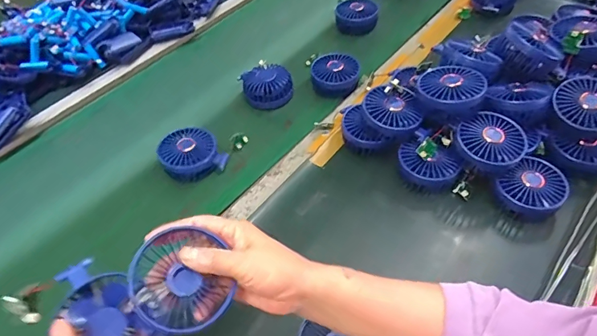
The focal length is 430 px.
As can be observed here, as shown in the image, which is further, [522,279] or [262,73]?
[262,73]

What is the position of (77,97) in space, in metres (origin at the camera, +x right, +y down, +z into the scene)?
(-0.406, -0.129, 0.782)

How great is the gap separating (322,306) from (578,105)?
0.462 meters

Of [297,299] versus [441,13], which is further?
[441,13]

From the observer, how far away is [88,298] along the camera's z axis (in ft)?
1.285

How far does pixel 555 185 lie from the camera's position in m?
0.552

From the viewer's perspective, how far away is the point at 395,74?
0.721 meters

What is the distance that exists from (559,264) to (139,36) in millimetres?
832

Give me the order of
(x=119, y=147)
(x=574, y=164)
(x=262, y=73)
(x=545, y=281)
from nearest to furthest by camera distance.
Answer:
1. (x=545, y=281)
2. (x=574, y=164)
3. (x=262, y=73)
4. (x=119, y=147)

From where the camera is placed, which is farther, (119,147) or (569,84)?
(119,147)

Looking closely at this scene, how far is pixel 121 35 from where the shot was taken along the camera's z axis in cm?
87.3

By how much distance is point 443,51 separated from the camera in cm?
62.4

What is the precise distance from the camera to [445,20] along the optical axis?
2.855 feet

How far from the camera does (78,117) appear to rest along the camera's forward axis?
78.0cm

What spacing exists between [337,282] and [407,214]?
10.16 inches

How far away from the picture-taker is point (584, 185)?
61.2 centimetres

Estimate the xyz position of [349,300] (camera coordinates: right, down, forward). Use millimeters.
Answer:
(46, 119, 383)

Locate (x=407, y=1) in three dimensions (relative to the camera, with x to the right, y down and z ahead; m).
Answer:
(0.257, -0.391, 1.003)

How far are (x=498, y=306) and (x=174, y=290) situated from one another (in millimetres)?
293

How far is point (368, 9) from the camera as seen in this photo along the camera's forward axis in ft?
2.781

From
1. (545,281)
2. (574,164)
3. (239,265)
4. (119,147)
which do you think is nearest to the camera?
(239,265)

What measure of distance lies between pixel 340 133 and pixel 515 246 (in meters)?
0.285

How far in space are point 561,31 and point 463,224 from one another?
316mm
